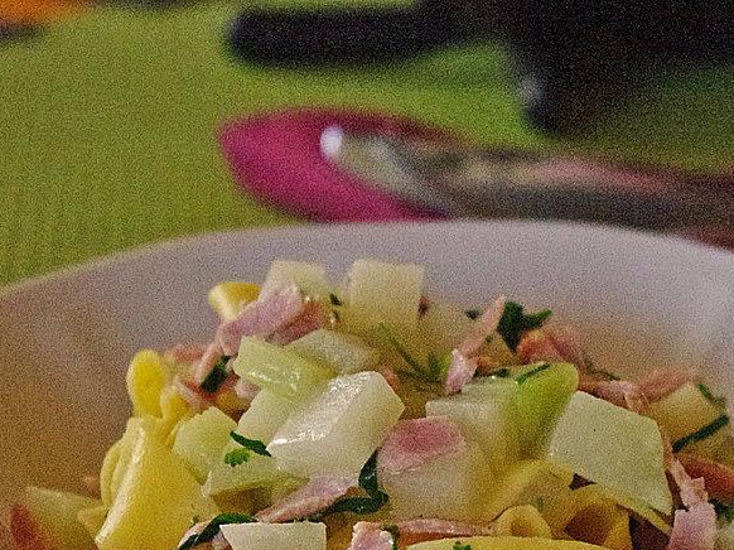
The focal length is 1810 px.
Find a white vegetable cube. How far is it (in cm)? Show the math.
Pixel: (338, 427)
Edges: (279, 464), (392, 391)
Size in pixels = √((392 − 279)² + (464 − 391)²) = 135 px
Physical size ≈ 2.4 cm
Distance from the camera = focal length × physical size ÷ size in pixels = 1810 × 2.4 ÷ 135 = 32.2 cm
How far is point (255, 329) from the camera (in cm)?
36.5
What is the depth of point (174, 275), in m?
0.437
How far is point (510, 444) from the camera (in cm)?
34.2
